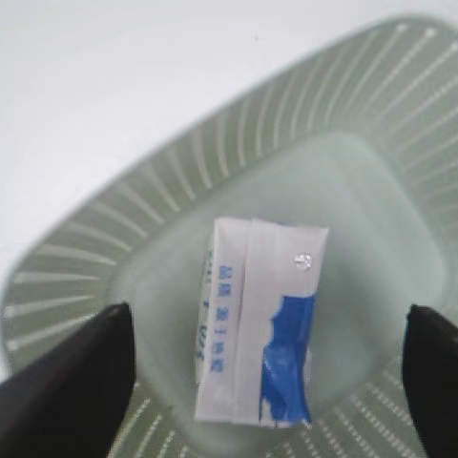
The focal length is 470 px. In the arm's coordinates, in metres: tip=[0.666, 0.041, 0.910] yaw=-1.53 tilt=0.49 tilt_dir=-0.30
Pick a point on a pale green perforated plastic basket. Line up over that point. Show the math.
Pale green perforated plastic basket: pixel (430, 154)
Going straight down, the gripper lands at: (223, 300)
Error right in the picture ≈ 0.104 m
Error up in the picture ≈ 0.078 m
Picture right, in the arm's axes = (cos(yaw), sin(yaw)) = (cos(-1.53), sin(-1.53)) = (0.041, -0.999)
Picture up, in the arm's axes = (-sin(yaw), cos(yaw)) = (0.999, 0.041)
Move = error right × picture right + error up × picture up = 0.104 × (0.041, -0.999) + 0.078 × (0.999, 0.041) = (0.082, -0.101) m
New position = tip + move = (0.666, 0.041) + (0.082, -0.101) = (0.748, -0.060) m
Length of the move = √(0.082² + (-0.101)²) = 0.130 m
Already lined up (within 0.02 m)? 0.130 ≥ 0.02, so no
